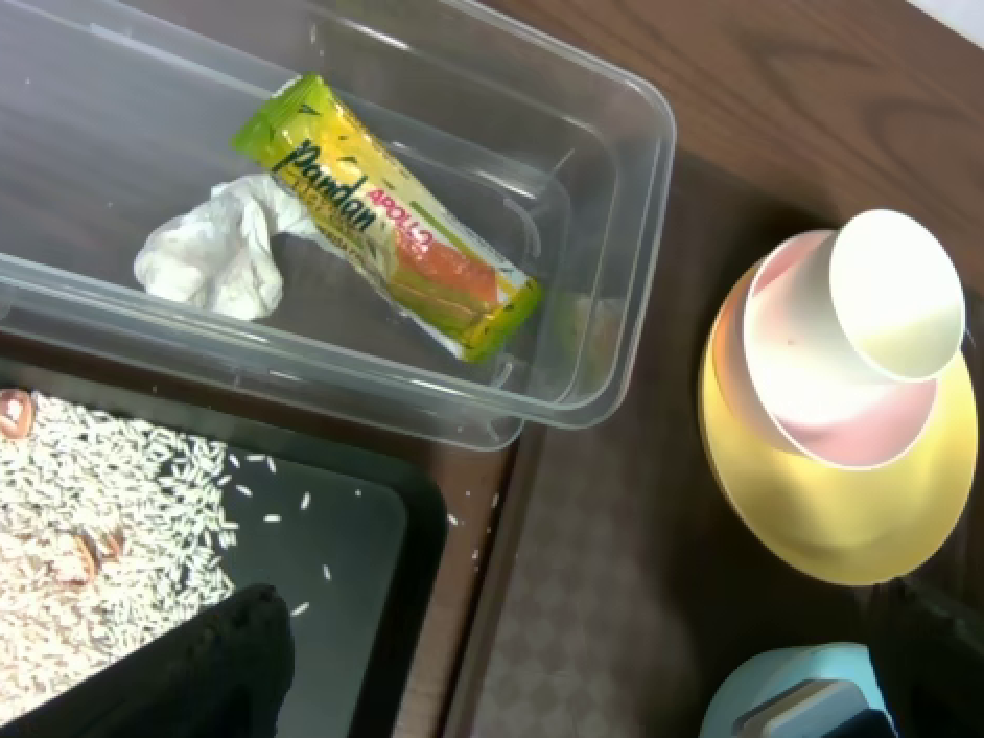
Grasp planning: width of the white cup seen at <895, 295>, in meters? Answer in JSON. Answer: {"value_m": 0.081}
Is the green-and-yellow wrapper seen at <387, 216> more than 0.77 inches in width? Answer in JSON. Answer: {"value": true}
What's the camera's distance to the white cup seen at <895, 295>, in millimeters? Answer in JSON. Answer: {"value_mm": 306}
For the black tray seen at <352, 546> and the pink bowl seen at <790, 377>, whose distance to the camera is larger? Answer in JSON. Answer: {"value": "pink bowl"}
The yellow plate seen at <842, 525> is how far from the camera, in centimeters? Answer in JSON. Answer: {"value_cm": 37.0}
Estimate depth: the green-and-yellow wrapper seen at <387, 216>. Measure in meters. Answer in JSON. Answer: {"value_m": 0.289}
